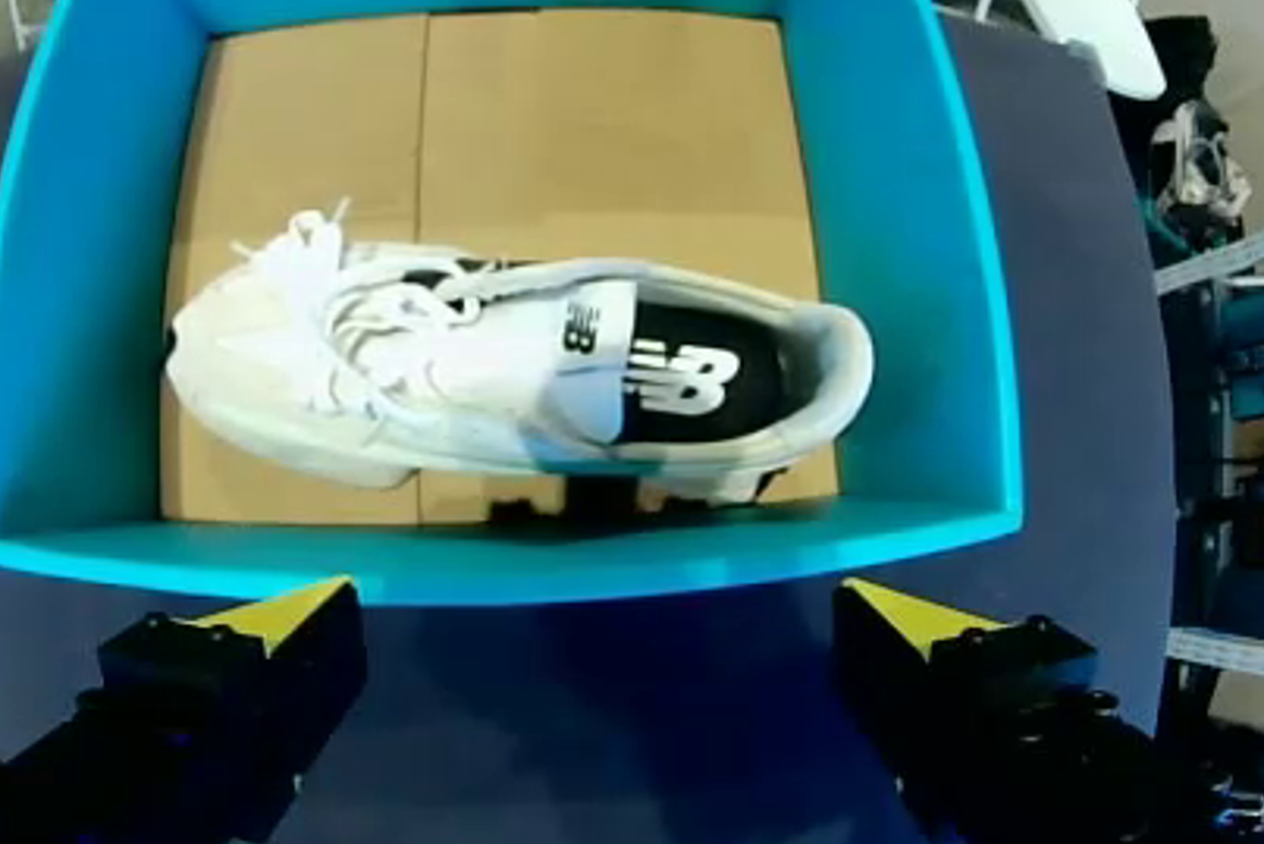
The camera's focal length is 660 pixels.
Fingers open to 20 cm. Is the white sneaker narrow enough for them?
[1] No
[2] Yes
[2] Yes
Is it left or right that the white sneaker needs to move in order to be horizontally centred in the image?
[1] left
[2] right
[2] right
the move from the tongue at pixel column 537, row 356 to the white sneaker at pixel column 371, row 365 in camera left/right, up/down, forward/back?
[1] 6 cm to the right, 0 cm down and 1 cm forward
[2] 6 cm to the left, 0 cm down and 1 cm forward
[2] 6 cm to the left, 0 cm down and 1 cm forward
